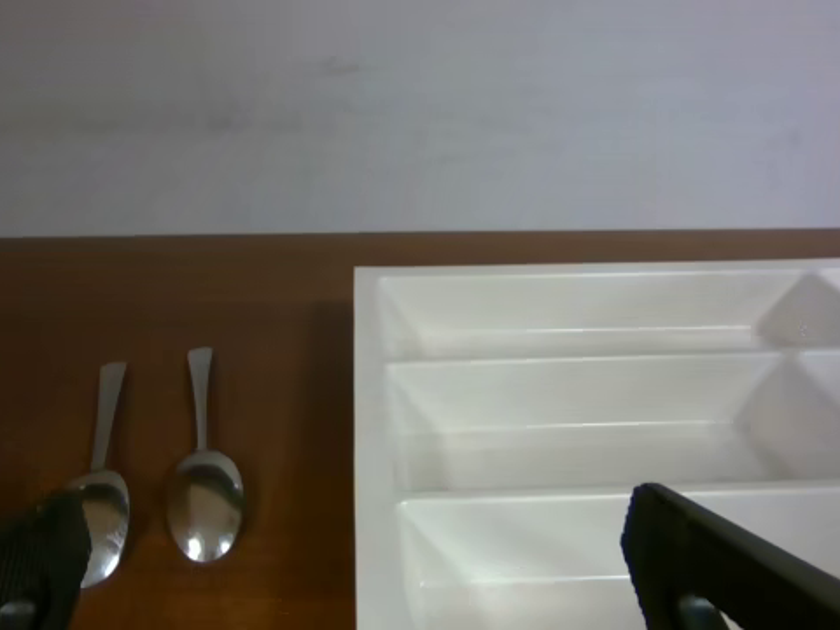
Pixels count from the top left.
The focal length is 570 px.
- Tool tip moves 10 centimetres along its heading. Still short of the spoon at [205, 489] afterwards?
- Yes
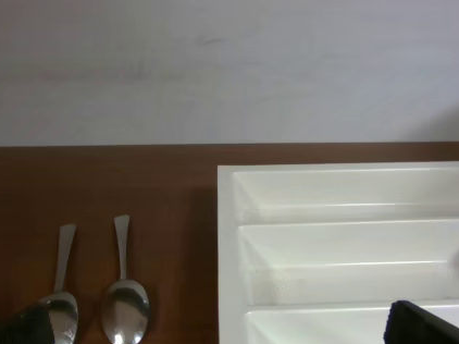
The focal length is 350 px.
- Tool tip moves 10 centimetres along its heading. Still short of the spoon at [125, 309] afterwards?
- Yes
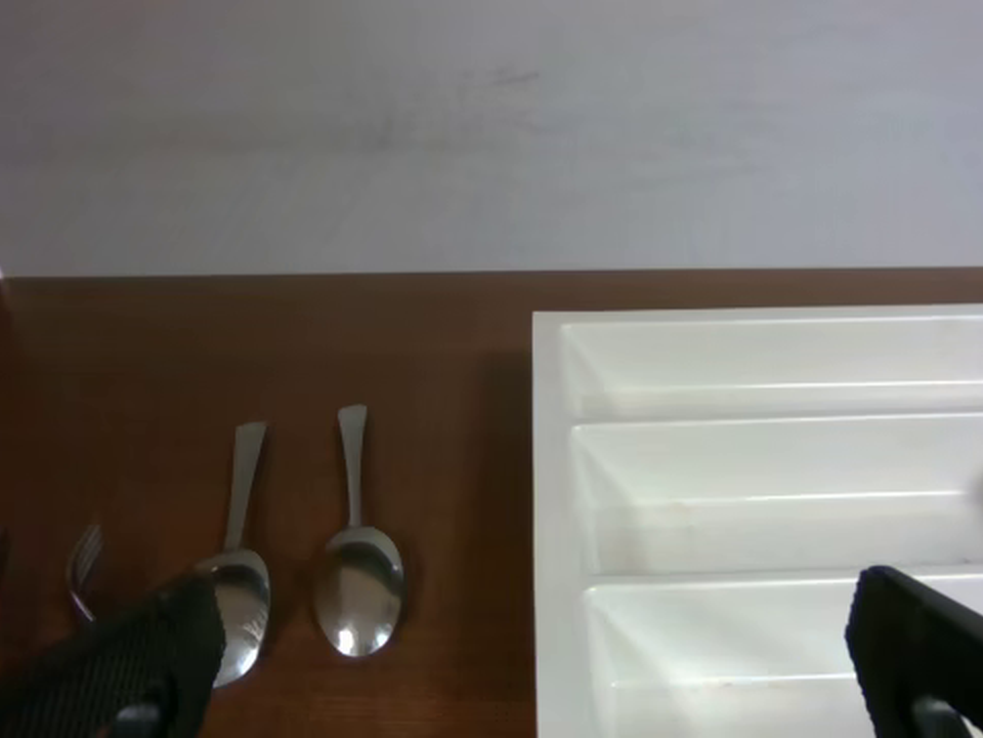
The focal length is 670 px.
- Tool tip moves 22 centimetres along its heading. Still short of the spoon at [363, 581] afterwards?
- No
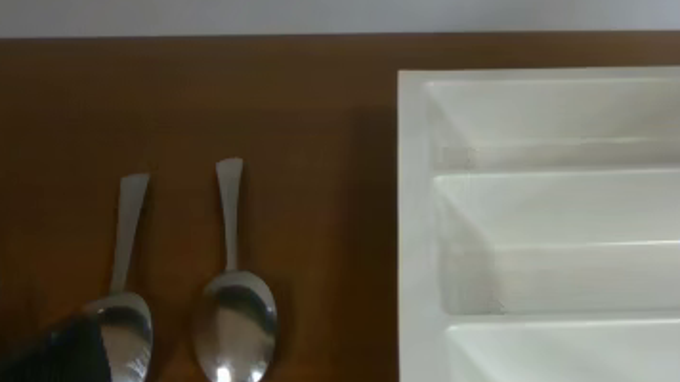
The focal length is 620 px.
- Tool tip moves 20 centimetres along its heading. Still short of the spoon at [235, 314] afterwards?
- No
